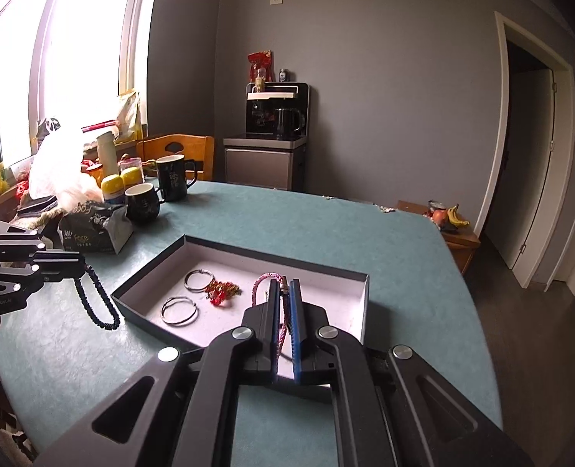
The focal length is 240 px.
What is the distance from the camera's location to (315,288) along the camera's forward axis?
32.8 centimetres

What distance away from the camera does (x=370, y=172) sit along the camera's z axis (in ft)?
4.57

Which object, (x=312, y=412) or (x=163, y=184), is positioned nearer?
(x=312, y=412)

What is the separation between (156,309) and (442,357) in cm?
37.5

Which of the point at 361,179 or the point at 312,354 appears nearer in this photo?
the point at 312,354

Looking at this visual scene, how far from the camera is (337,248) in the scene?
1.402 ft

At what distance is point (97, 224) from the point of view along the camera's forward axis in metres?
0.34

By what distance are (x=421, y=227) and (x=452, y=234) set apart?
75.2cm

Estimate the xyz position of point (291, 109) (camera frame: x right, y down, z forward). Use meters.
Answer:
(0.028, -0.735, 1.261)

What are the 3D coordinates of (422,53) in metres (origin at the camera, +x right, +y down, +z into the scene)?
(0.811, -1.063, 0.919)

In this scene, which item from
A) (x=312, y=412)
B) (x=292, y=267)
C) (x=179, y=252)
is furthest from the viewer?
(x=179, y=252)

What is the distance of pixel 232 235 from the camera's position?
1.482ft

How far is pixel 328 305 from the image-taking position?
301mm

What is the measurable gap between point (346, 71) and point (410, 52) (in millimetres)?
439

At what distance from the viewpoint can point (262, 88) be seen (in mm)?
1211

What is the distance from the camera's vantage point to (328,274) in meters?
0.32

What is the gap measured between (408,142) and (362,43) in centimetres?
68.0

